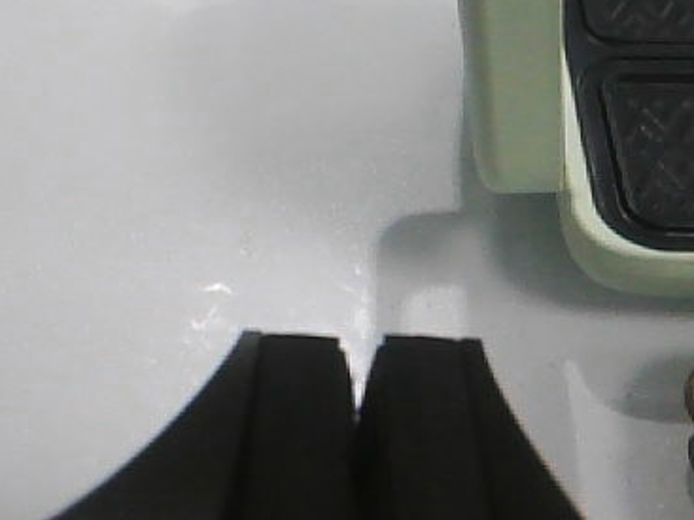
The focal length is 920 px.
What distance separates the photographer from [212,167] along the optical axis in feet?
1.610

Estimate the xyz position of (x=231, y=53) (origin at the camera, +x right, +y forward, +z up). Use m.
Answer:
(-0.069, 0.551, 0.124)

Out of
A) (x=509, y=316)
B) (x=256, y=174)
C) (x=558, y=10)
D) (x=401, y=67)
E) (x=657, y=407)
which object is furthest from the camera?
(x=401, y=67)

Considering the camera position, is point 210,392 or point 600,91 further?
point 600,91

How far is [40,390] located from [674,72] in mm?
323

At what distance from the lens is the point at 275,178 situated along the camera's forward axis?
48.4 cm

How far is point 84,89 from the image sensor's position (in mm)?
533

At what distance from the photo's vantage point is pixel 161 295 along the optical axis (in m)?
0.437

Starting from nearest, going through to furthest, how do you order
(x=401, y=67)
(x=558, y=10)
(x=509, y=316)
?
(x=558, y=10), (x=509, y=316), (x=401, y=67)

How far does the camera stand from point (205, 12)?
0.578 meters

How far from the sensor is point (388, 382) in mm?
103

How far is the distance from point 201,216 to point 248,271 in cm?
4.4

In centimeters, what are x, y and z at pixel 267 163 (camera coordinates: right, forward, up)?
(-4.2, 49.2, 5.1)

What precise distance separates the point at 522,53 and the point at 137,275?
0.761ft

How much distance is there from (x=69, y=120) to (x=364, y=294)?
0.673 ft

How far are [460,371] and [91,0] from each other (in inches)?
21.44

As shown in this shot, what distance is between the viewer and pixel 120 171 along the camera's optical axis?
1.612 feet

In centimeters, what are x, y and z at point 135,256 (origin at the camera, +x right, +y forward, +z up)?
(-10.3, 45.4, 0.2)

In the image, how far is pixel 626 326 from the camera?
0.419 meters

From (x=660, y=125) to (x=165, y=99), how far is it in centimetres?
27.1

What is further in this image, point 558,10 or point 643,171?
point 643,171

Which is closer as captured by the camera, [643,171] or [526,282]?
[643,171]

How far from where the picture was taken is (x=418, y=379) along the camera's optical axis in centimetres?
10.4
